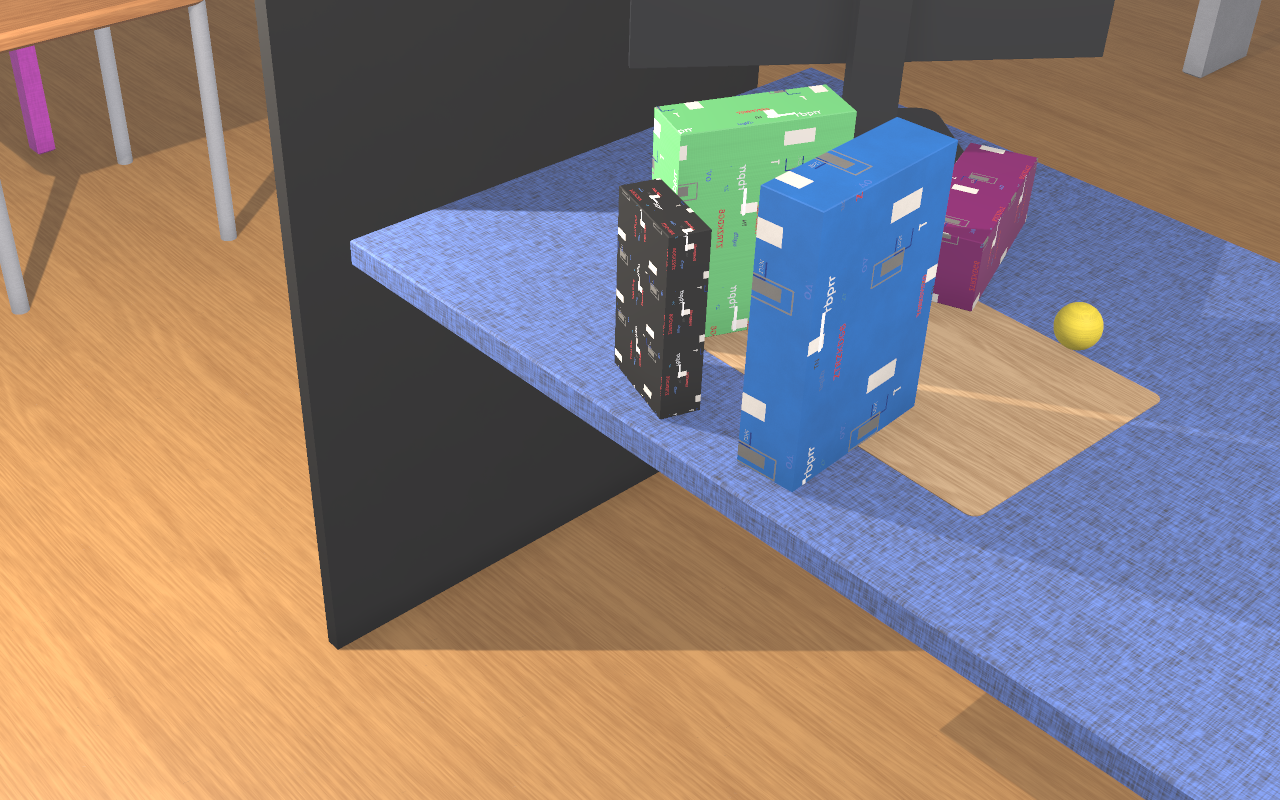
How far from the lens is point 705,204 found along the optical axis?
50.60 inches

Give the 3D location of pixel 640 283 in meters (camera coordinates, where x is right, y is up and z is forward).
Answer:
(0.000, 0.093, 1.235)

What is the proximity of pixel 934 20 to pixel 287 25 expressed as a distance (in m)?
0.660

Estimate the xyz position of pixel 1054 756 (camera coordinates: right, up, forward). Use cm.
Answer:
(48.0, -41.3, 178.5)

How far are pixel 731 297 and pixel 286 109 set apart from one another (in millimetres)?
481

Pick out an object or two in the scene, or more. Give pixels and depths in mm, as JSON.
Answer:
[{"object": "ball", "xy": [1078, 326], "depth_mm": 1340}]

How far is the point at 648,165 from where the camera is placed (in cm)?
164.0

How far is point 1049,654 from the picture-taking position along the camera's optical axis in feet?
3.457

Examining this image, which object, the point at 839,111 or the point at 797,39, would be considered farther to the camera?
the point at 797,39

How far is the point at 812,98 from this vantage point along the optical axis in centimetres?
130.5

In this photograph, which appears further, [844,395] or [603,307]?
[603,307]

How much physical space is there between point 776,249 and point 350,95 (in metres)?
0.613

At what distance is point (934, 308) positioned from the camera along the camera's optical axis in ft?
4.654

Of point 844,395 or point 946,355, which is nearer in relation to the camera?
point 844,395

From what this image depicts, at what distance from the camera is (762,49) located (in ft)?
5.247

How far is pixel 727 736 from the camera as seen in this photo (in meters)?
1.794

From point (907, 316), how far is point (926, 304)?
0.026 metres

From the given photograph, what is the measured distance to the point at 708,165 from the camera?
126.5cm
